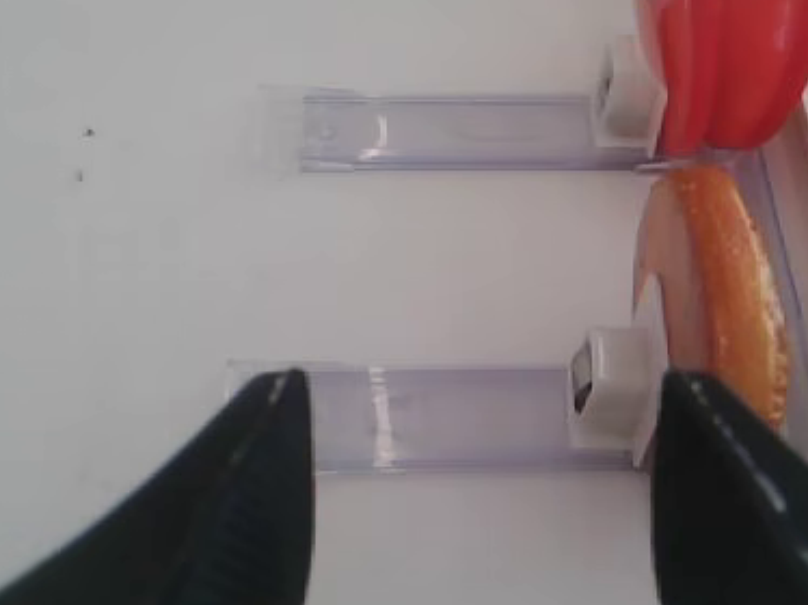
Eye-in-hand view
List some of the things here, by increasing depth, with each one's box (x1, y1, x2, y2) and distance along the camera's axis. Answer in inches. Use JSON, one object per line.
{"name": "brown toy bun", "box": [635, 166, 789, 428], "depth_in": 9.8}
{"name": "clear plastic rail", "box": [229, 361, 633, 473], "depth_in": 12.8}
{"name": "clear plastic rail", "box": [266, 89, 652, 173], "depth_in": 15.4}

